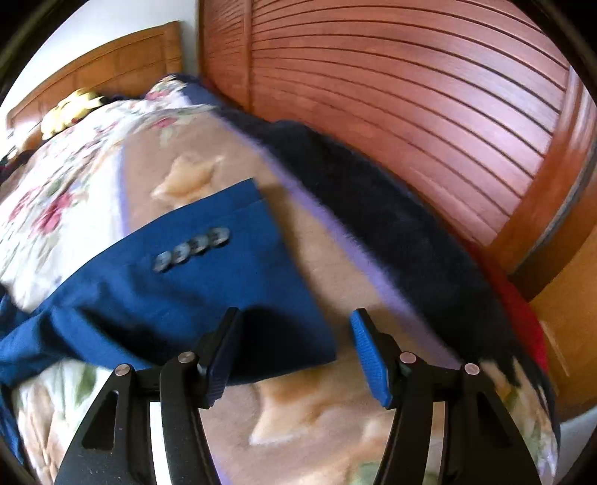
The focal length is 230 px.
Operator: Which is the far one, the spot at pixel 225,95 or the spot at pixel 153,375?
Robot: spot at pixel 225,95
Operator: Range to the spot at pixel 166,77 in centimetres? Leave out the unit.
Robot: 81.3
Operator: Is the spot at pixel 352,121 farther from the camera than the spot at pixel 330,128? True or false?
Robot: false
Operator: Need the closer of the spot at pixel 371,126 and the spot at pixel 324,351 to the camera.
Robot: spot at pixel 324,351
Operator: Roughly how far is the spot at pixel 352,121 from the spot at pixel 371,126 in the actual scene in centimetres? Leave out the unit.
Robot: 3.6
